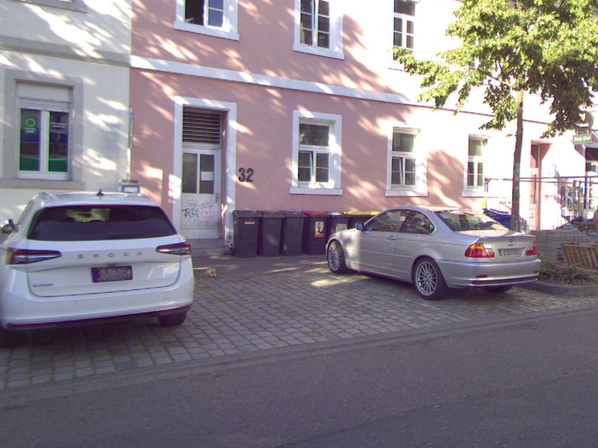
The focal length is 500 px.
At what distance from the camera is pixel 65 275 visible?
15.3 feet

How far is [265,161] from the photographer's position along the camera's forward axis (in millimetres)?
12733

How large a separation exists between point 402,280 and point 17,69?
854 centimetres

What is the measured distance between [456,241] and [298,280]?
9.71 ft

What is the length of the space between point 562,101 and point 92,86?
10098 mm

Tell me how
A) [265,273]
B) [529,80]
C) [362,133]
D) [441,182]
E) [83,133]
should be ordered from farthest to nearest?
1. [441,182]
2. [362,133]
3. [83,133]
4. [529,80]
5. [265,273]

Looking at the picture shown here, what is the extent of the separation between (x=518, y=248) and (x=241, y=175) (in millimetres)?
7167

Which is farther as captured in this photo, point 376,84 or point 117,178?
point 376,84

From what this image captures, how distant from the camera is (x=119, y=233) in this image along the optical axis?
4.89 metres

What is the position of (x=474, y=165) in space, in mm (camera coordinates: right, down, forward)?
(5851, -1845, 16224)

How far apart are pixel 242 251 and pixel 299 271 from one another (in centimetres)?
259

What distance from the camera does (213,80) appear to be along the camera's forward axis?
12062mm

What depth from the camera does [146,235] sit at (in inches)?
196

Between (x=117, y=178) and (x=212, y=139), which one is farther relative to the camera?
(x=212, y=139)

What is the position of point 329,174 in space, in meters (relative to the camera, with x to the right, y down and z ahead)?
(0.85, -1.30, 13.72)

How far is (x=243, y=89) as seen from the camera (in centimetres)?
1238

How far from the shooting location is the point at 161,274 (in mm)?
5064

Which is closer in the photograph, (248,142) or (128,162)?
(128,162)

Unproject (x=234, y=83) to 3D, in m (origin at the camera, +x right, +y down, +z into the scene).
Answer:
(-1.55, -3.29, 12.27)

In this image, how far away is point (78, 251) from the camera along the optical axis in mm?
4660

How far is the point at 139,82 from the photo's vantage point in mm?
11371

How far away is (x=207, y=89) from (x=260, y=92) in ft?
4.38

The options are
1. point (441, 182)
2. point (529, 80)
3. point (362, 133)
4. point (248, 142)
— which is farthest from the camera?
point (441, 182)
